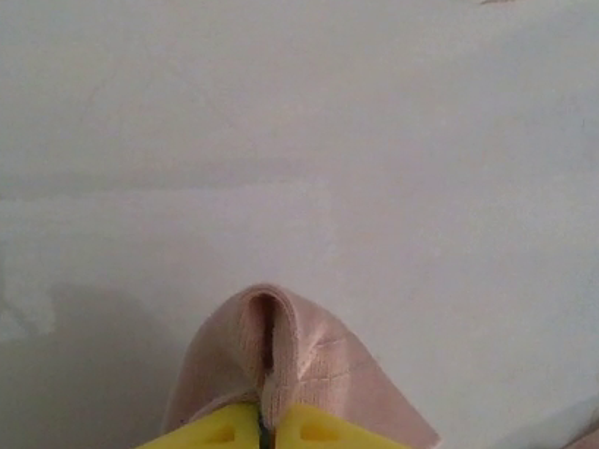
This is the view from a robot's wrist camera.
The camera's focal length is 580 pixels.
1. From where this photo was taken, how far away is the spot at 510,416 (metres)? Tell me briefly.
0.237 meters or so.
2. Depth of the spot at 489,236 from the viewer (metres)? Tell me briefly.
Around 0.240 meters.
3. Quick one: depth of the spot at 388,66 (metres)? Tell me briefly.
0.218 meters from the camera.
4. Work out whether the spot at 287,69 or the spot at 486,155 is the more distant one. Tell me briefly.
The spot at 486,155, I'd say.
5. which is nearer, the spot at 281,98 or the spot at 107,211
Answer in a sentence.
The closer one is the spot at 107,211.
